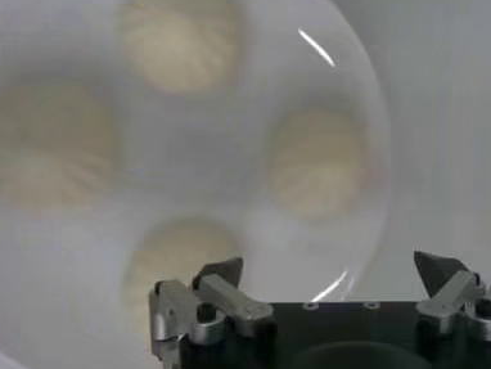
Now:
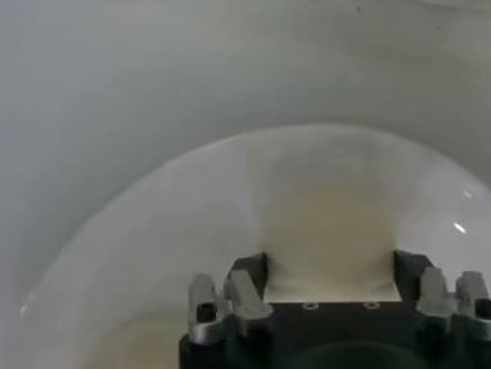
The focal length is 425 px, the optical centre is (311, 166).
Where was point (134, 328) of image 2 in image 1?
[34, 83]
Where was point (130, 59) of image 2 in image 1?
out of view
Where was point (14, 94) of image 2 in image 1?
out of view
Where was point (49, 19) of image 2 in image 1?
out of view
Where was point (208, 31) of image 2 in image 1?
out of view
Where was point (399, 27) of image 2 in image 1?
out of view
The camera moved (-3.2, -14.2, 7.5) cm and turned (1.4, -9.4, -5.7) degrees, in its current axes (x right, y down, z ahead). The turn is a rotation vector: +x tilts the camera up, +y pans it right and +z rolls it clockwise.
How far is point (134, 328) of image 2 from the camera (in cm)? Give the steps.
Same point in image 1: (34, 83)
Lens distortion: small
Corrected for the turn = (34, 83) rotated by (-1.4, 9.4, 5.7) degrees = (133, 79)
Disparity in y = 79 − 328 = -249 px
Pixels from centre = 79 − 166 = -87 px
Depth = (focal length × move down − pixels from centre × move ahead) / disparity = (425 × (-14.2) − (-87) × 7.5) / (-249) = (-6035 − (-652.5)) / (-249) = -5382.5 / (-249) = 21.6 cm
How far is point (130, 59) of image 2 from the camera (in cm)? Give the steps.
Same point in image 1: out of view, so can't triangulate
Depth by eye ≈ 22.0 cm
